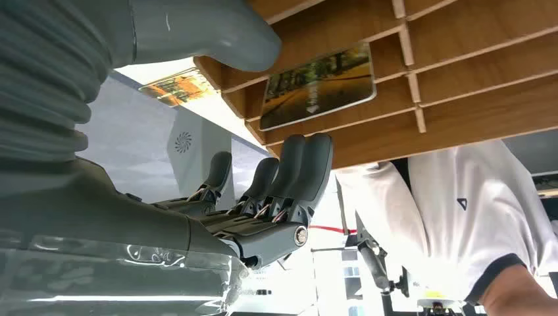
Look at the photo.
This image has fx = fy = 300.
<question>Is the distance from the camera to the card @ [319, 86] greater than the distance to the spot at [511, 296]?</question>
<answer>no</answer>
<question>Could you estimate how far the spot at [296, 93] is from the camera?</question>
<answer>119 millimetres</answer>
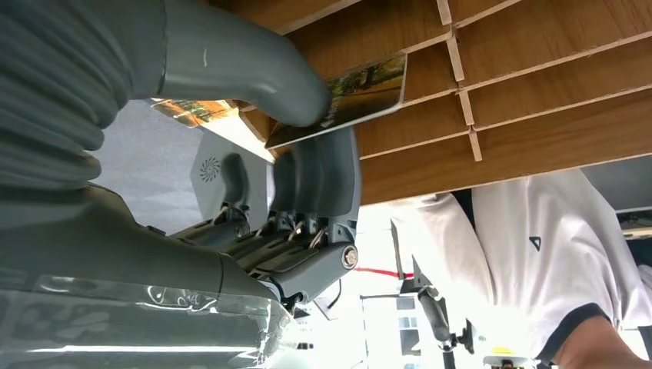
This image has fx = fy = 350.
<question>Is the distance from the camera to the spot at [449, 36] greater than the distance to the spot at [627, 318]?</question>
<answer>no</answer>
